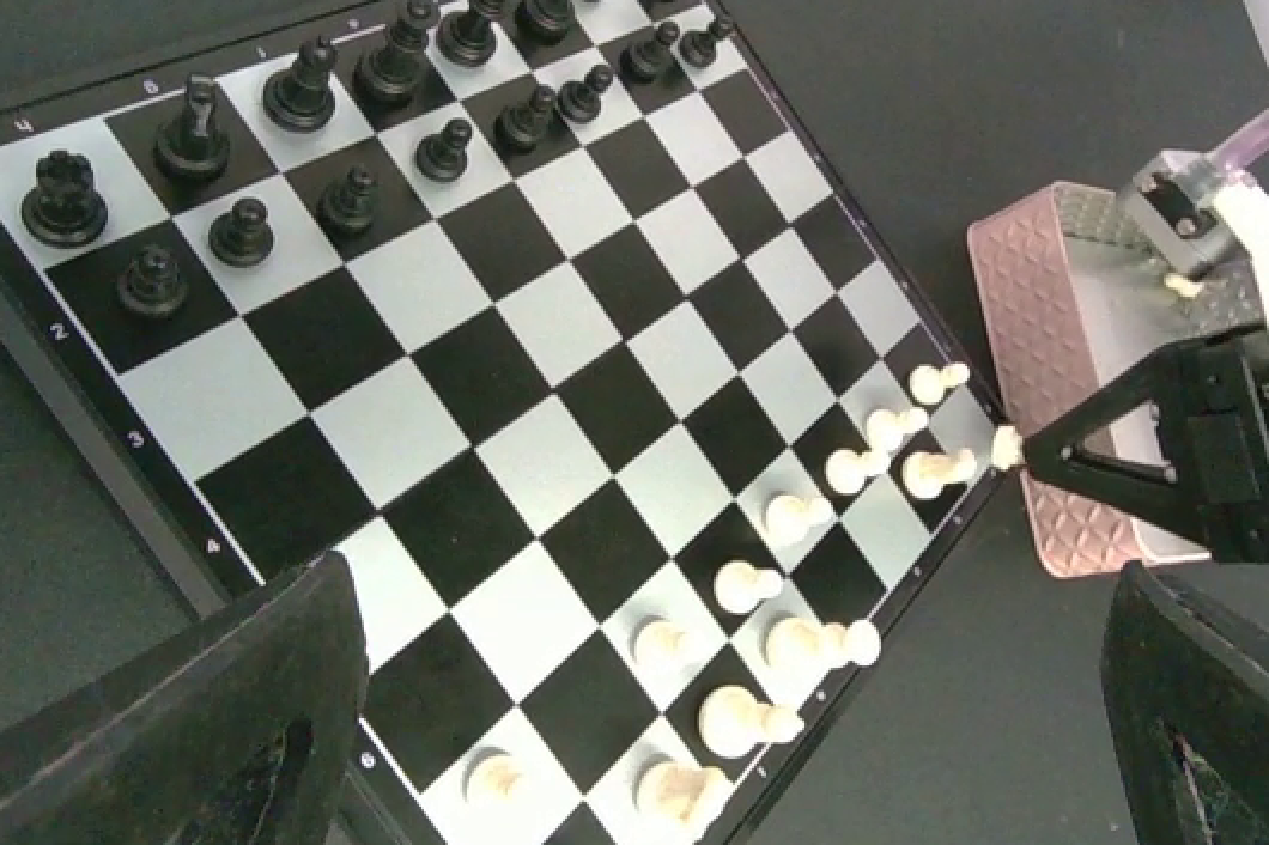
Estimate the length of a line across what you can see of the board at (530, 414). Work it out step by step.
Real size ~ 27.9 cm
Edges: (259, 23), (785, 780)
Apparent size = sqrt((785 - 259)**2 + (780 - 23)**2) = 922 px
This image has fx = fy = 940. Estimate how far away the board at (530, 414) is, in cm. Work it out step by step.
Distance from the camera = focal length * real size / apparent size = 940 * 27.9 / 922 = 28.4 cm
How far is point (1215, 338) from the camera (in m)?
0.30
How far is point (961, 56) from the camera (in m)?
0.51
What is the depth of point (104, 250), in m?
0.23
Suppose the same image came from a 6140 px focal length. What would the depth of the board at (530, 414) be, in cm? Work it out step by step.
Distance from the camera = focal length * real size / apparent size = 6140 * 27.9 / 922 = 185.8 cm
